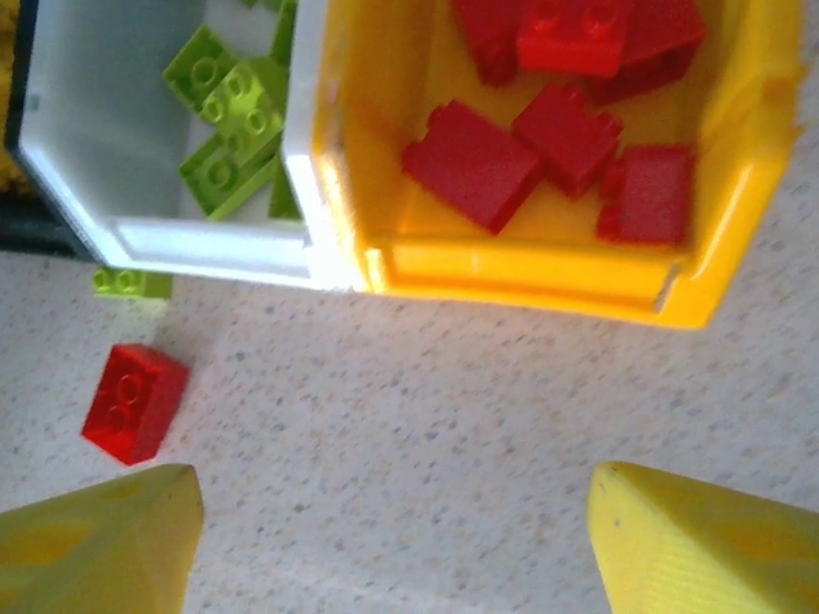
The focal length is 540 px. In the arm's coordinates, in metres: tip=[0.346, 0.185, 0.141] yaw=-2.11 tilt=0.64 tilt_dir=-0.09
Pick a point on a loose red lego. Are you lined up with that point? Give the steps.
Loose red lego: pixel (132, 399)
Going straight down, the gripper lands at: (490, 410)
Gap right in the image ≈ -0.160 m
Gap up in the image ≈ 0.003 m
Image right, in the arm's axes = (cos(yaw), sin(yaw)) = (cos(-2.11), sin(-2.11)) = (-0.513, -0.858)
Image up, in the arm's axes = (-sin(yaw), cos(yaw)) = (0.858, -0.513)
Move = gap right · image right + gap up · image up = -0.160 · (-0.513, -0.858) + 0.003 · (0.858, -0.513) = (0.085, 0.136) m
Target = tip + move = (0.346, 0.185) + (0.085, 0.136) = (0.431, 0.321) m
Distance to move = √(0.085² + 0.136²) = 0.160 m
Lined up (within 0.02 m)? 0.160 ≥ 0.02, so no
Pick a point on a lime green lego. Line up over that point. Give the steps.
Lime green lego: pixel (131, 283)
Going straight down, the gripper lands at: (490, 410)
Gap right in the image ≈ -0.161 m
Gap up in the image ≈ 0.056 m
Image right, in the arm's axes = (cos(yaw), sin(yaw)) = (cos(-2.11), sin(-2.11)) = (-0.513, -0.858)
Image up, in the arm's axes = (-sin(yaw), cos(yaw)) = (0.858, -0.513)
Move = gap right · image right + gap up · image up = -0.161 · (-0.513, -0.858) + 0.056 · (0.858, -0.513) = (0.131, 0.109) m
Target = tip + move = (0.346, 0.185) + (0.131, 0.109) = (0.477, 0.294) m
Distance to move = √(0.131² + 0.109²) = 0.170 m
Lined up before moving (within 0.02 m)? 0.170 ≥ 0.02, so no
